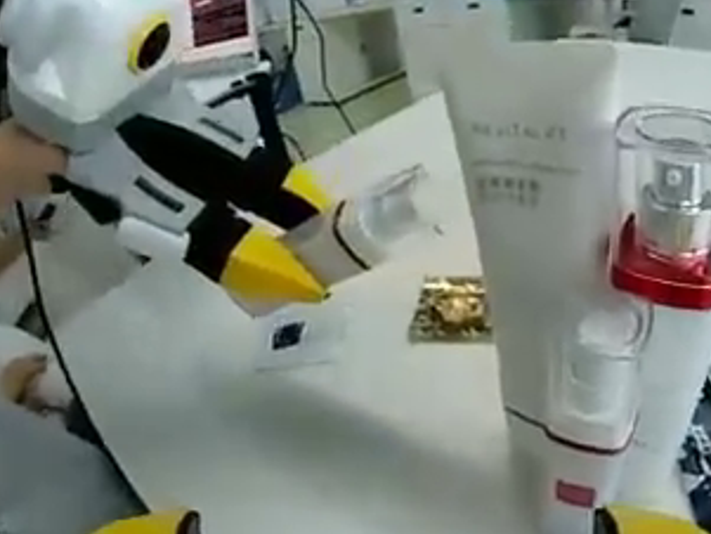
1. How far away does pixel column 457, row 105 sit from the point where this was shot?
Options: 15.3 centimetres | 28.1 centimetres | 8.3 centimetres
15.3 centimetres
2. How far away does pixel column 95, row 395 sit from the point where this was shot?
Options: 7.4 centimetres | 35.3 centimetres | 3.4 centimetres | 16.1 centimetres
35.3 centimetres
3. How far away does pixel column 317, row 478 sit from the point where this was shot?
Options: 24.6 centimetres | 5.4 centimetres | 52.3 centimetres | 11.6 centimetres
24.6 centimetres
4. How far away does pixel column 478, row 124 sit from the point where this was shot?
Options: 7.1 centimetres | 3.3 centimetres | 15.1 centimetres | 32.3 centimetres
15.1 centimetres
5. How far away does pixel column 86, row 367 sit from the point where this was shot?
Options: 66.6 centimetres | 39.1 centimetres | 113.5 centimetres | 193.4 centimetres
39.1 centimetres
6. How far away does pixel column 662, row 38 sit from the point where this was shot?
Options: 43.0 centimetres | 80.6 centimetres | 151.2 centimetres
151.2 centimetres
